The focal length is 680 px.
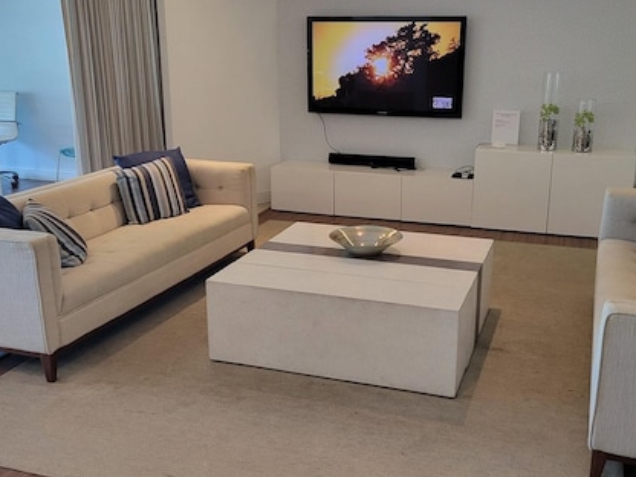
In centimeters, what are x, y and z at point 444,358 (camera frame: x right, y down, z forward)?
(55, 52, 295)

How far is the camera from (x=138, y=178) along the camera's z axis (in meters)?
4.35

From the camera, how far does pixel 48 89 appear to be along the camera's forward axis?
743 cm

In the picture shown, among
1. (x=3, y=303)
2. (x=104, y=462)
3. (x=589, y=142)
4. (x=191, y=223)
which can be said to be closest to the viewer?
(x=104, y=462)

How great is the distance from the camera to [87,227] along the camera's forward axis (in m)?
4.07

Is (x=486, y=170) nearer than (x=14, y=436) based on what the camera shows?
No

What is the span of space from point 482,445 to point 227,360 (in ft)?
4.32

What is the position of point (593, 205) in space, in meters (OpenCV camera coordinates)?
(2.16, -0.26, 5.23)

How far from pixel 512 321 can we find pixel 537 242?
168cm

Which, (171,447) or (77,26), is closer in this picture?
(171,447)

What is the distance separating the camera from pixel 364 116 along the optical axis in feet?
20.3

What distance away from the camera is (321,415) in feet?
9.47

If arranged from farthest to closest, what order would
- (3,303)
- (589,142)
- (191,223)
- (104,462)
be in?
1. (589,142)
2. (191,223)
3. (3,303)
4. (104,462)

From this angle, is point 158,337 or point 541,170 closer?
point 158,337

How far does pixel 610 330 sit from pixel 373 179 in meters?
3.83

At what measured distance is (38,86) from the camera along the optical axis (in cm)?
746

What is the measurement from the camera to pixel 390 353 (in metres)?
3.04

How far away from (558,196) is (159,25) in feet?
11.3

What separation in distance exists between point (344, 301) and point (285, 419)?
0.56 metres

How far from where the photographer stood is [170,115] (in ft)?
18.3

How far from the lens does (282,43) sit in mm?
6299

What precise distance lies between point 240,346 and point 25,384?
98 centimetres

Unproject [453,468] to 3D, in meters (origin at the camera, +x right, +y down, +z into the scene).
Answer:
(0.50, 0.85, 2.51)
